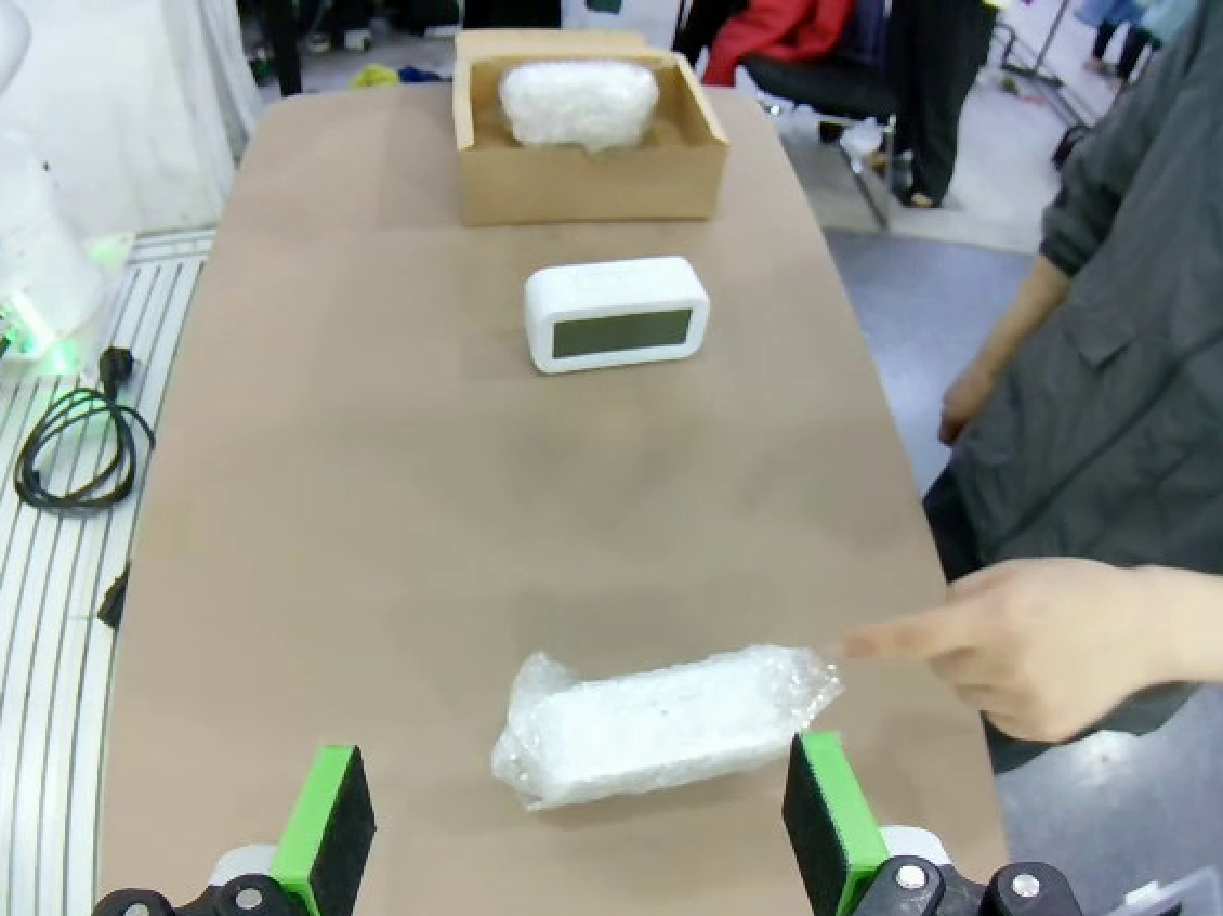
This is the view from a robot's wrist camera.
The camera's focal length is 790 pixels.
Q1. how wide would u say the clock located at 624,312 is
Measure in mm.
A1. Approximately 82 millimetres.

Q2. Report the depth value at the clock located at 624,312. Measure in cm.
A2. Approximately 56.7 centimetres.

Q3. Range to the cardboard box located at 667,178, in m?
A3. Approximately 0.668 metres.

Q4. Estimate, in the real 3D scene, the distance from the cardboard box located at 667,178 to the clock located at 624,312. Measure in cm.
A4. Approximately 19.7 centimetres.

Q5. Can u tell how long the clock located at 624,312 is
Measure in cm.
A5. Approximately 13.8 centimetres.

